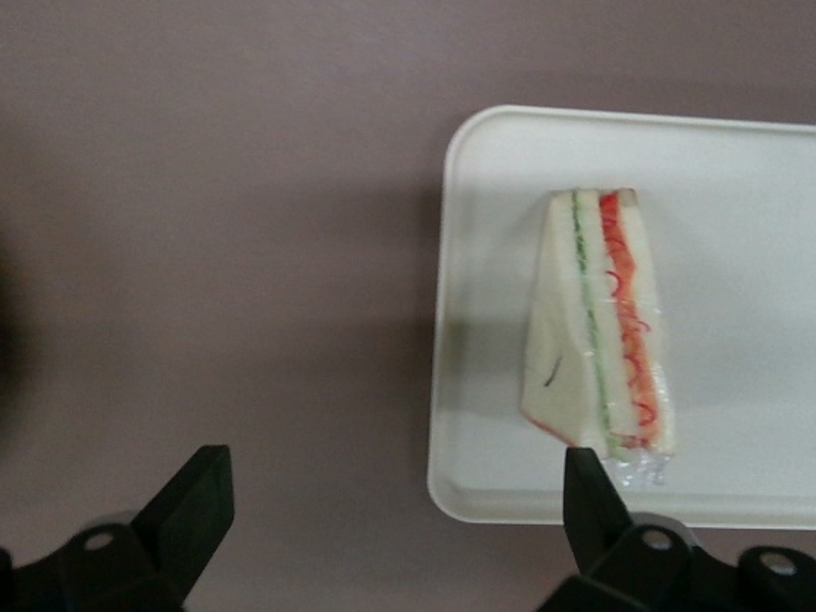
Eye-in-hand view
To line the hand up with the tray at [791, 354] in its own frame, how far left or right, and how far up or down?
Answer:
Right by 0.234 m and down by 0.031 m.
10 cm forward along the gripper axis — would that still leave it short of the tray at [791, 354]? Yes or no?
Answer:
Yes.
